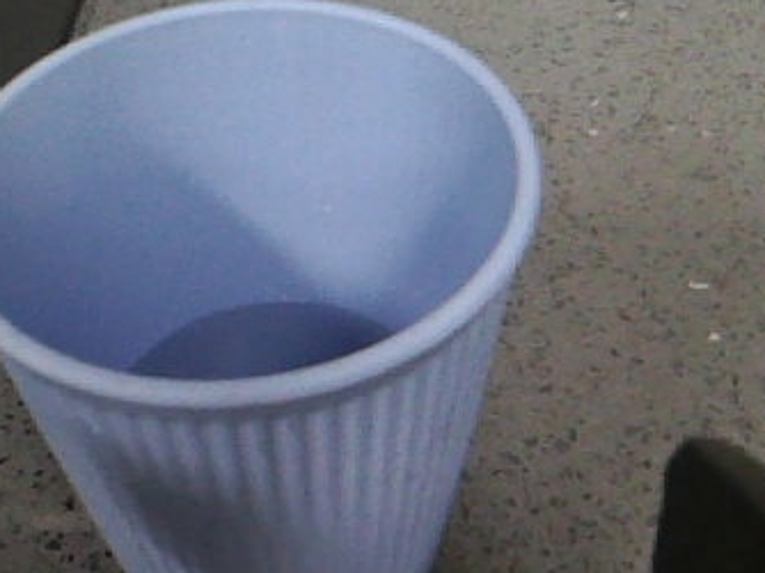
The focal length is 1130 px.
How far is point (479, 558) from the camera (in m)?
0.231
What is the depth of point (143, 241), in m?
0.204
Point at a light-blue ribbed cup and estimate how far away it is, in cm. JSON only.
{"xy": [232, 232], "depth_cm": 21.2}
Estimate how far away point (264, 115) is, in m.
0.197
